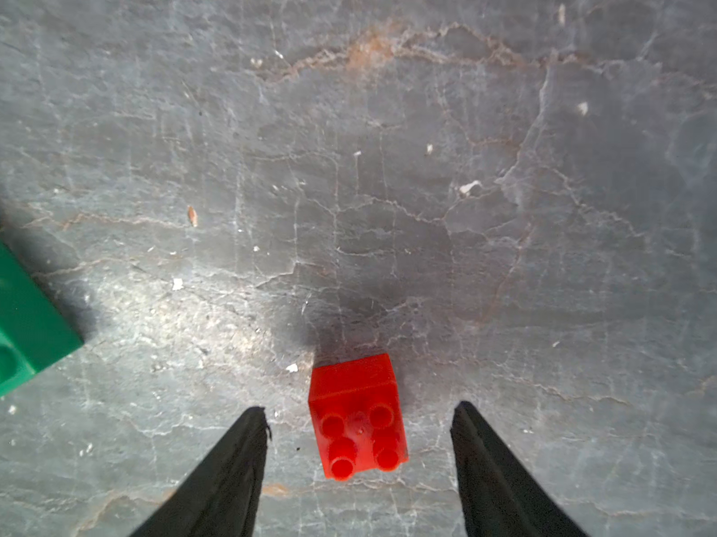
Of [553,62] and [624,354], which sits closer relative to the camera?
[553,62]

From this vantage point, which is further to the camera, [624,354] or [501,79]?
[624,354]

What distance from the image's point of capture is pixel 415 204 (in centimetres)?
11.2

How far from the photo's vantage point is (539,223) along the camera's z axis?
0.380 feet

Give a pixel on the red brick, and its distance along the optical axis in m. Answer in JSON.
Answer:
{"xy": [354, 395], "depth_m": 0.102}

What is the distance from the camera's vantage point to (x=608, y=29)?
10.2cm

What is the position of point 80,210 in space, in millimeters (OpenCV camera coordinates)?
(-98, -19, 105)

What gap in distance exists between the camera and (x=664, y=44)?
4.12 inches

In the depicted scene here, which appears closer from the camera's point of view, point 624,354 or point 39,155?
point 39,155

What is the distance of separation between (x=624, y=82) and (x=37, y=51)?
199 millimetres

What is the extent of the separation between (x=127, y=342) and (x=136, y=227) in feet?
0.139

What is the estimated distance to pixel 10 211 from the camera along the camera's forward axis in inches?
4.09

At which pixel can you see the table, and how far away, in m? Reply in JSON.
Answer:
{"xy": [538, 186], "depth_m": 0.113}

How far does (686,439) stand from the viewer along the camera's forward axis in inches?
5.58

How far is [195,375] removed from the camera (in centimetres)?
12.1

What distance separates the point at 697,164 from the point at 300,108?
15.1cm

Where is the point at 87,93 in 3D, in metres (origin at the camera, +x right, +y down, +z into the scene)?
(-0.090, -0.054, 0.098)

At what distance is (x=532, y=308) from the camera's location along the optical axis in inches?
4.85

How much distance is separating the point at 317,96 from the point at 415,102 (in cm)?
3.4
